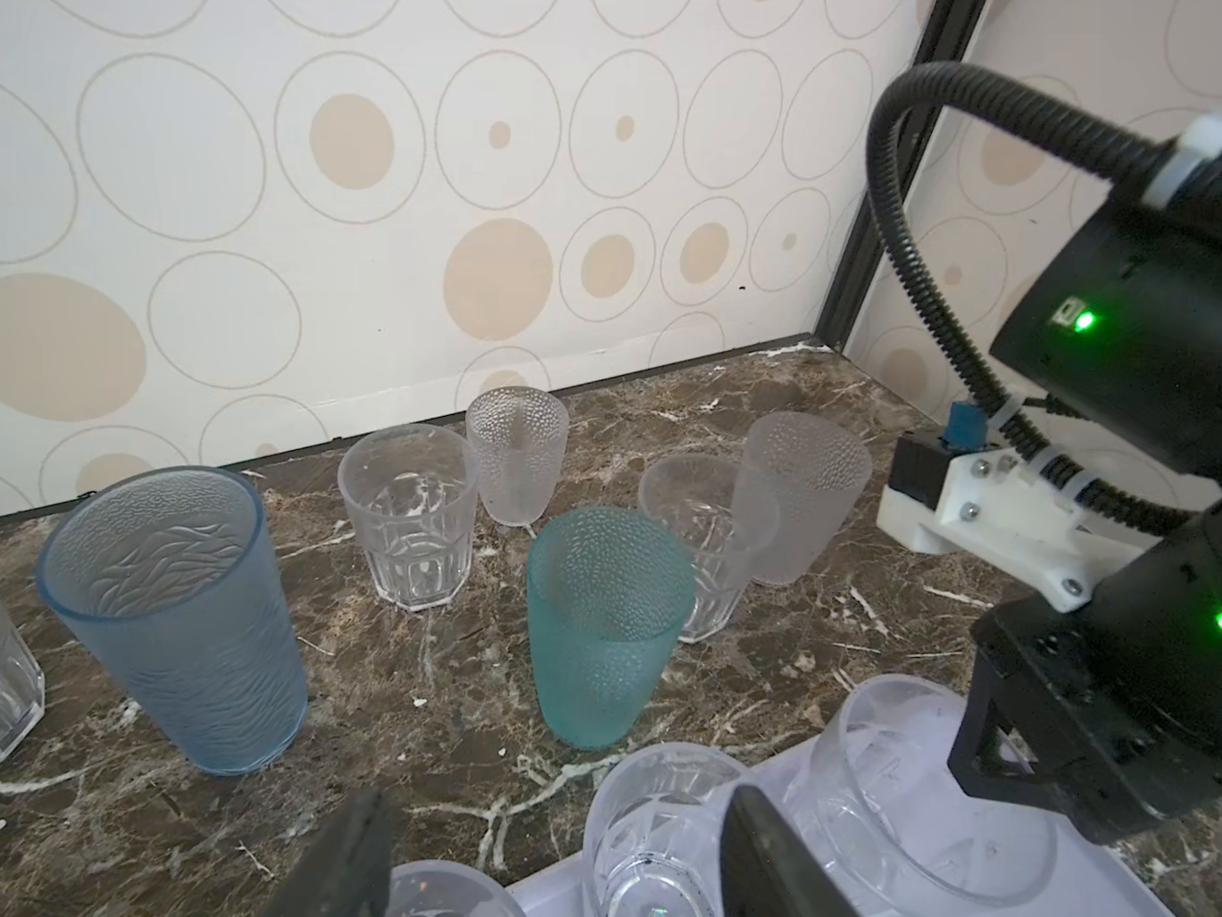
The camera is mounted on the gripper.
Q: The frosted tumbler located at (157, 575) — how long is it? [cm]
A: 14.4 cm.
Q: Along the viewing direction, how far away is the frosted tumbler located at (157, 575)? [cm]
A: 28.9 cm.
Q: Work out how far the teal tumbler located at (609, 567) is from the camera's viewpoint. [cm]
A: 28.8 cm.
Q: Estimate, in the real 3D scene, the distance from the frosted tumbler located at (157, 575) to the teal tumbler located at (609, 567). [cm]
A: 21.7 cm.
